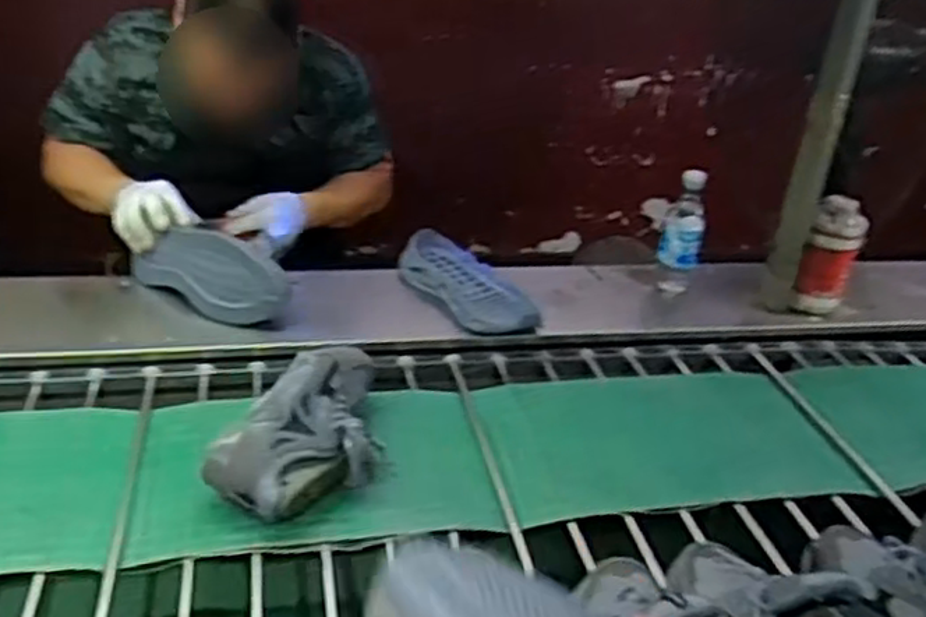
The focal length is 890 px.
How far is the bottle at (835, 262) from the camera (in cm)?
147.9
